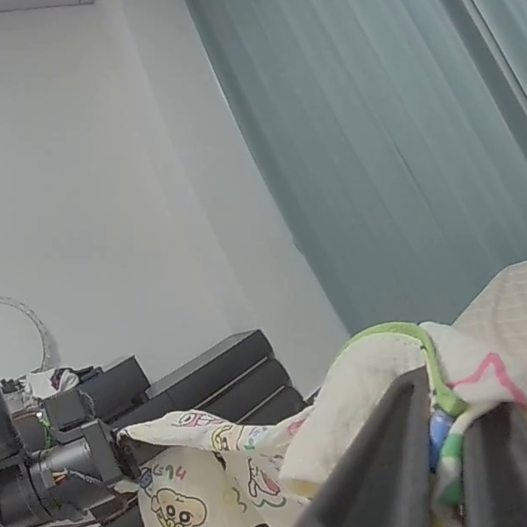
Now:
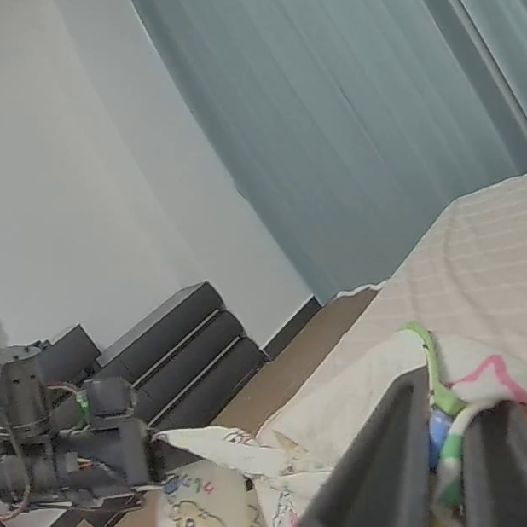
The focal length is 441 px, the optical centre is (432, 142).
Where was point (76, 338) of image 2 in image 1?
[128, 369]
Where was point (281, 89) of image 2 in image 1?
[346, 153]
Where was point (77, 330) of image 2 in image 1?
[130, 361]
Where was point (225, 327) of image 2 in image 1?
[272, 375]
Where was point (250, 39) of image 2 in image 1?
[319, 105]
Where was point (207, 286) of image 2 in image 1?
[258, 334]
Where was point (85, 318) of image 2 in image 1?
[139, 351]
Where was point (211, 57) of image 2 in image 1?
[281, 118]
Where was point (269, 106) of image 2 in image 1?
[332, 168]
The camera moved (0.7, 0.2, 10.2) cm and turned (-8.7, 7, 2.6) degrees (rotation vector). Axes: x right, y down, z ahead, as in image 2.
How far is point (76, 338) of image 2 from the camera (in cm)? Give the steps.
Same point in image 1: (128, 369)
Lens distortion: too large to triangulate
Depth by eye ≈ 146.1 cm
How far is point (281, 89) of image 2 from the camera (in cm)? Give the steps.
Same point in image 1: (346, 153)
Lens distortion: small
Without the rotation = (346, 153) rotated by (8.7, -7, -2.6) degrees = (287, 90)
Disparity in x = 287 − 281 = 6 px, too small to triangulate
Depth by eye ≈ 198.8 cm
